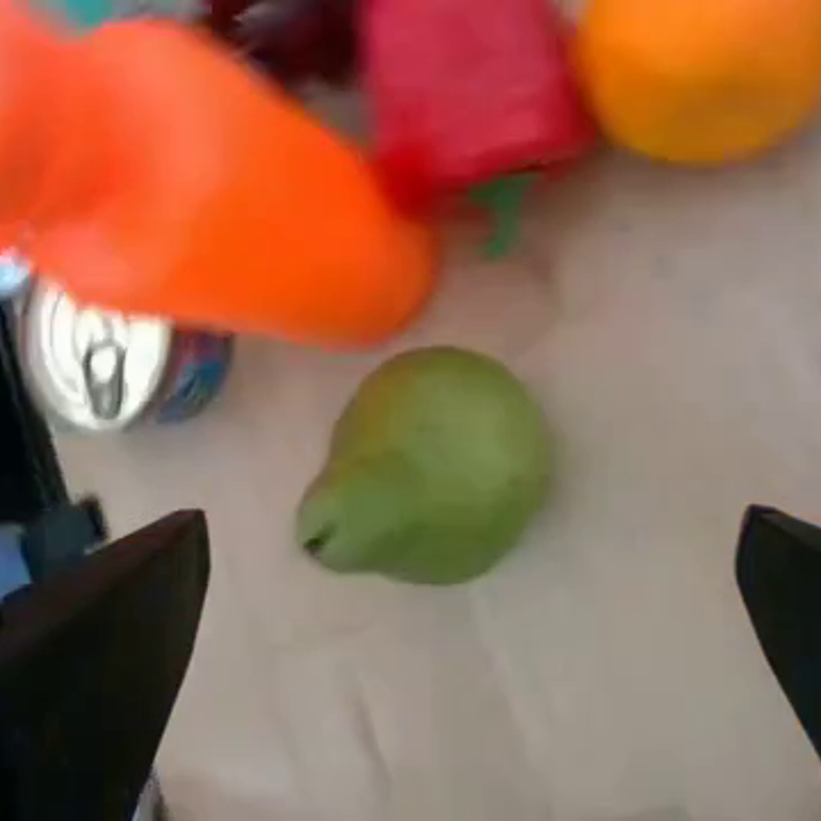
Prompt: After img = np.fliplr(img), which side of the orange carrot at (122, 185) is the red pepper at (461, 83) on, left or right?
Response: left

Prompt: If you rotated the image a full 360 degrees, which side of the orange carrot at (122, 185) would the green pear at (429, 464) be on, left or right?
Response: right

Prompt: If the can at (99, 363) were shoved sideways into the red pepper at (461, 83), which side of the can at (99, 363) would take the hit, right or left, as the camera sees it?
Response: right

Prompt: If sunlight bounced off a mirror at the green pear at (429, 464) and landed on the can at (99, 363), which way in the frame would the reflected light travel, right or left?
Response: left

